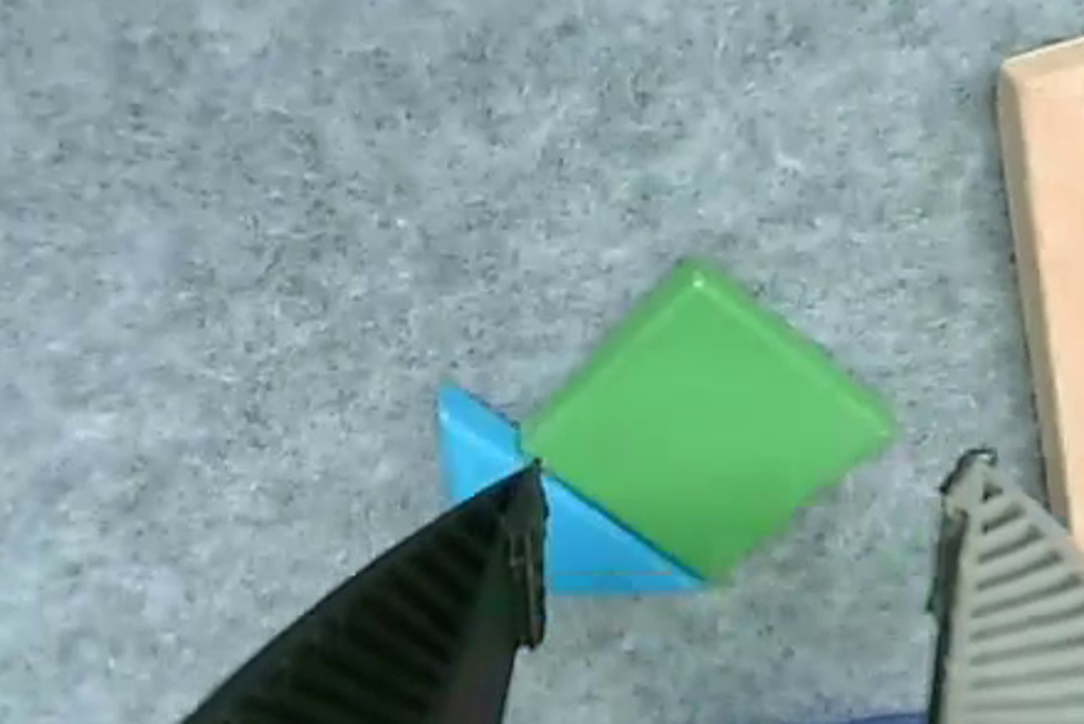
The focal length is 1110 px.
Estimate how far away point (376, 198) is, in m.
0.134
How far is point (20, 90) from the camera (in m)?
0.126
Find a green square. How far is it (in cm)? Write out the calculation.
Position in the image: (704, 408)
Edge pixels: (620, 523), (801, 333)
Size in pixels = √((801 − 620)² + (523 − 333)²) = 262 px
Physical size ≈ 3.6 cm
Depth = focal length × physical size ÷ size in pixels = 1110 × 3.6 ÷ 262 = 15.3 cm
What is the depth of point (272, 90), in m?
0.126
